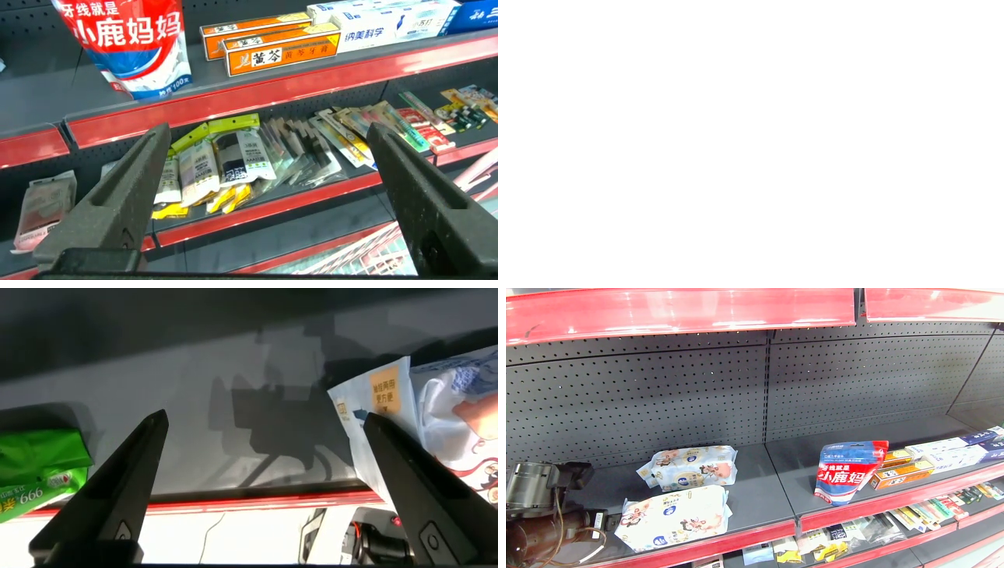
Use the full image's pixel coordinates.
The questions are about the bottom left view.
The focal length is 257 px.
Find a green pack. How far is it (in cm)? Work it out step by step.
Position in the image: (39, 471)
Endpoints: (44, 429), (46, 504)
Size in the image = sqrt((46 - 44)^2 + (504 - 429)^2) = 75 px
Physical size ≈ 6.5 cm
Depth = focal length * physical size / size in the image = 257 * 6.5 / 75 = 22.3 cm
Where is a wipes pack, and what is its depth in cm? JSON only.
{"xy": [440, 421], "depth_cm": 9.8}
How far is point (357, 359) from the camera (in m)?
0.20
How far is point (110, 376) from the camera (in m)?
0.25
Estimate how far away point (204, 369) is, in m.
0.23
